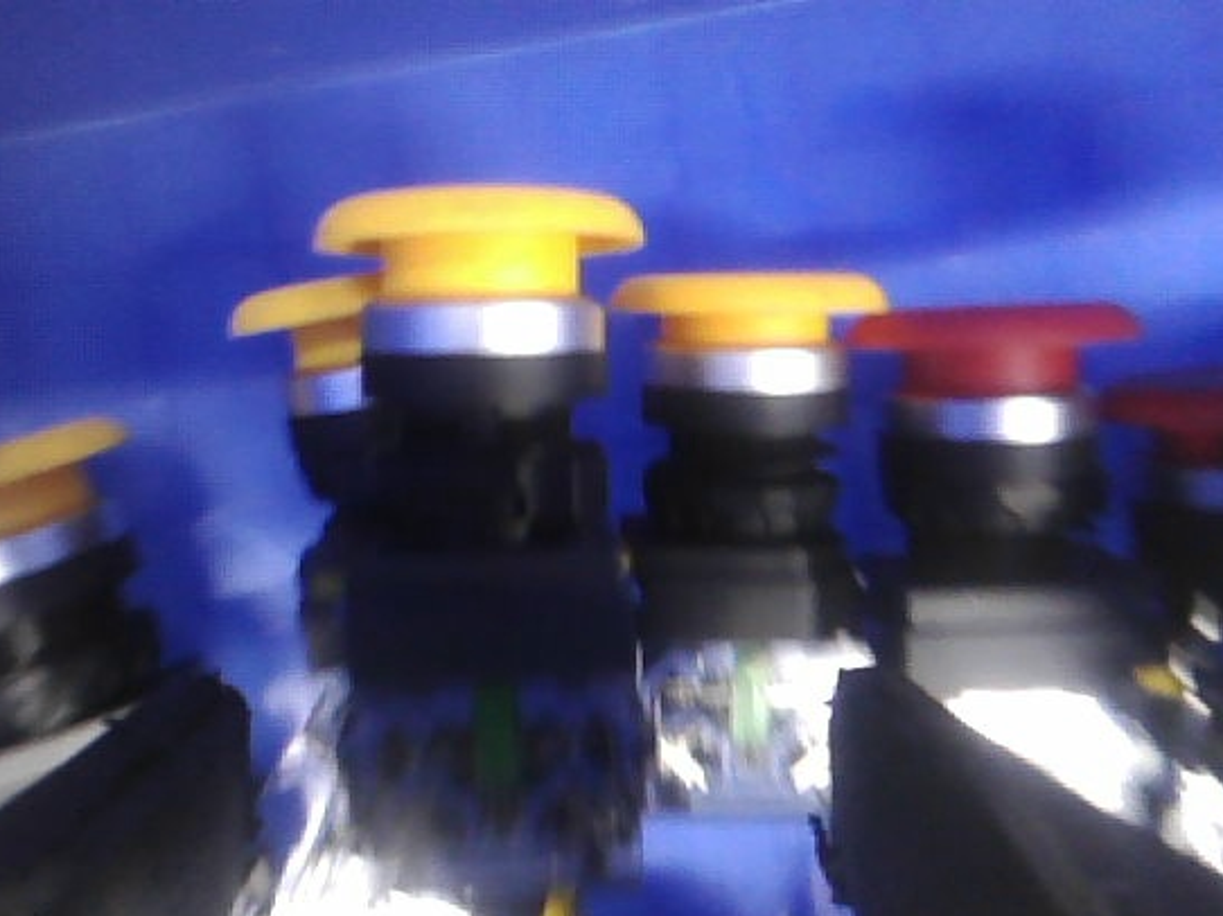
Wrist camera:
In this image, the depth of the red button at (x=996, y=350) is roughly 14.1 centimetres.
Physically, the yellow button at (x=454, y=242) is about 4.0 centimetres in length.
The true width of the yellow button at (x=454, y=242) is 1.2 centimetres.
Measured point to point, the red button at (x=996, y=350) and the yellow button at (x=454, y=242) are 7.0 centimetres apart.
